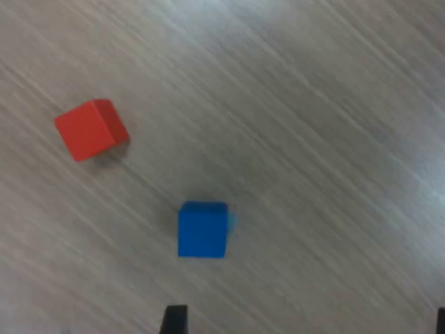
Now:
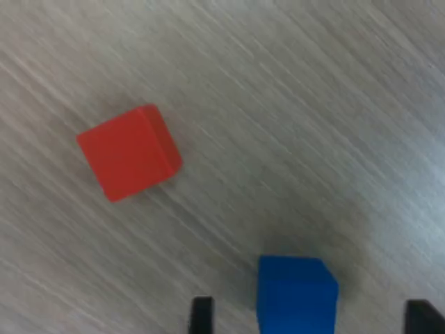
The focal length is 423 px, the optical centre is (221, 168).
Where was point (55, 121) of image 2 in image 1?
[45, 112]
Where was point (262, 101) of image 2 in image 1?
[181, 95]
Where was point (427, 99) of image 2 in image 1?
[292, 91]
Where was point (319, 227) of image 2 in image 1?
[225, 182]
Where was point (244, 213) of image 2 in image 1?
[173, 173]
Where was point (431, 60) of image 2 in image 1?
[293, 64]
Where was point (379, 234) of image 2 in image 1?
[267, 186]
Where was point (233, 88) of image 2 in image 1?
[161, 87]
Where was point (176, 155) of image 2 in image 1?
[122, 133]
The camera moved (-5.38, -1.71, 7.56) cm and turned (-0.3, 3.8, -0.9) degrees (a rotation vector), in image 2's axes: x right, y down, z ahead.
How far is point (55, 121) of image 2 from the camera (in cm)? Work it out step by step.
Same point in image 1: (45, 112)
Lens distortion: small
With the camera's turn undone = (45, 112) rotated by (0.3, -3.8, 0.9) degrees = (12, 105)
Parallax in x = 12 - 55 = -43 px
Pixels from centre = 12 - 221 = -209 px
Depth = (focal length × move right - pixels from centre × move ahead) / parallax = (423 × (-5.38) - (-209) × 7.56) / (-43) = (-2275.74 - (-1580.04)) / (-43) = -695.7 / (-43) = 16.2 cm
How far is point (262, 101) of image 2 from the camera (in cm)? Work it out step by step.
Same point in image 1: (181, 95)
Lens distortion: small
With the camera's turn undone = (181, 95) rotated by (0.3, -3.8, 0.9) degrees = (154, 91)
Parallax in x = 154 - 262 = -108 px
Pixels from centre = 154 - 221 = -67 px
Depth = (focal length × move right - pixels from centre × move ahead) / parallax = (423 × (-5.38) - (-67) × 7.56) / (-108) = (-2275.74 - (-506.52)) / (-108) = -1769.22 / (-108) = 16.4 cm
